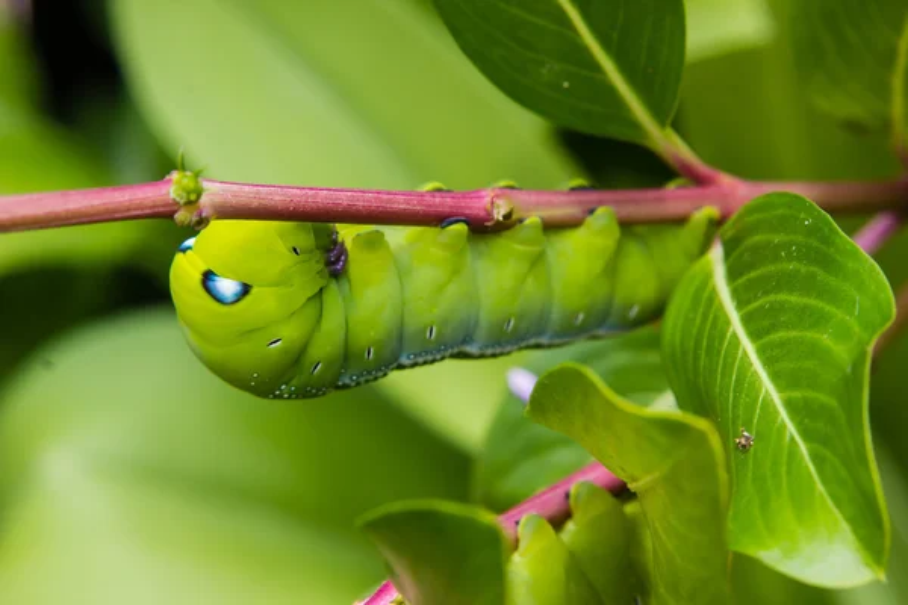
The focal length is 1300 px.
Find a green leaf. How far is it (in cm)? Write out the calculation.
Pixel: (787, 384)
Edge pixels: (757, 200), (820, 584)
Apparent size = sqrt((820 - 757)^2 + (584 - 200)^2) = 389 px
Real size ≈ 4.5 cm
Depth = focal length * real size / apparent size = 1300 * 4.5 / 389 = 15.0 cm
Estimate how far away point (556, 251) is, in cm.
19.2
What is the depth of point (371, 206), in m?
0.151
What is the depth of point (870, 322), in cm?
14.5
